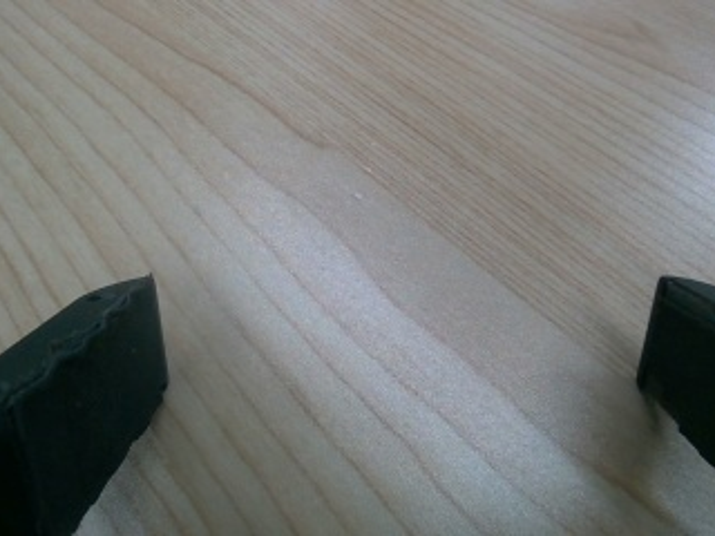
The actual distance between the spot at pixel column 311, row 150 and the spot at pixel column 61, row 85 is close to 7.3 cm.
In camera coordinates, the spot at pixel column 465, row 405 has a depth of 9.3 cm.
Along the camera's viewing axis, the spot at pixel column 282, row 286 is 10.4 cm out.
